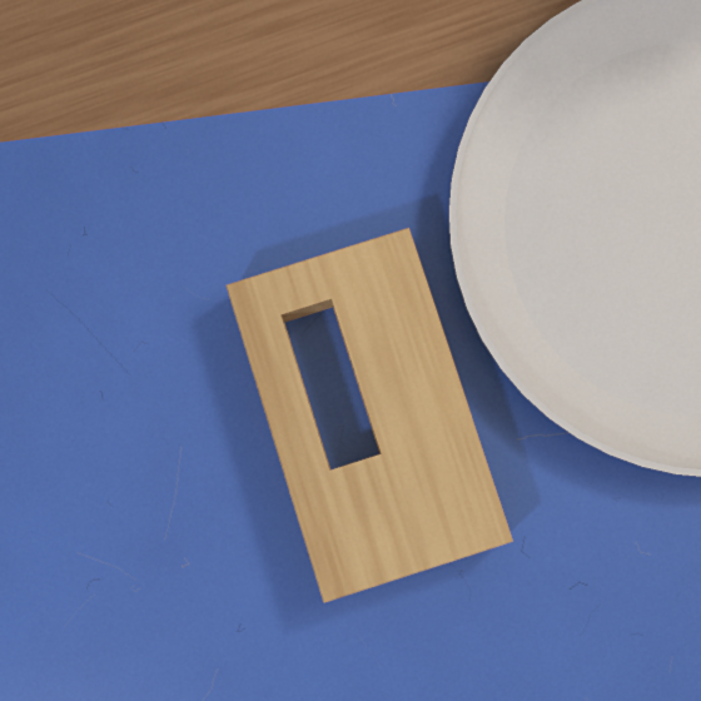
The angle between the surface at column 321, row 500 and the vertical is 90 degrees.
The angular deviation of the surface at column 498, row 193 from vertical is 69 degrees.
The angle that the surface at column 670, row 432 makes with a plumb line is 67 degrees.
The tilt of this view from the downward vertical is 7 degrees.
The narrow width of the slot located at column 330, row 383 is 0.7 inches.
